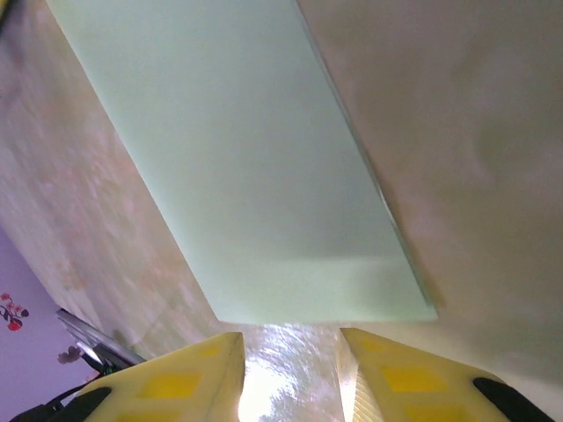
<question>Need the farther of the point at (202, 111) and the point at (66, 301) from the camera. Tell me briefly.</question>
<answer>The point at (66, 301), by depth.</answer>
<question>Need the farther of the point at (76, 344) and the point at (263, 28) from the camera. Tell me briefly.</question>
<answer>The point at (76, 344), by depth.</answer>
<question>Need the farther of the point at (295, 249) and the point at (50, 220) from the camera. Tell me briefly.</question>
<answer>The point at (50, 220), by depth.</answer>
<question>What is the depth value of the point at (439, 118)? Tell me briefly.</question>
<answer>That's 7 cm.</answer>
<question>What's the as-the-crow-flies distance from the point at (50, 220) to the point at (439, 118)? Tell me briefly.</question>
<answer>I get 34 cm.</answer>
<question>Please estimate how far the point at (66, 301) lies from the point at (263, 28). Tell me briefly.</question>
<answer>About 56 cm.</answer>
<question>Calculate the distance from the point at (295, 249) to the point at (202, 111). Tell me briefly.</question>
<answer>Approximately 5 cm.</answer>
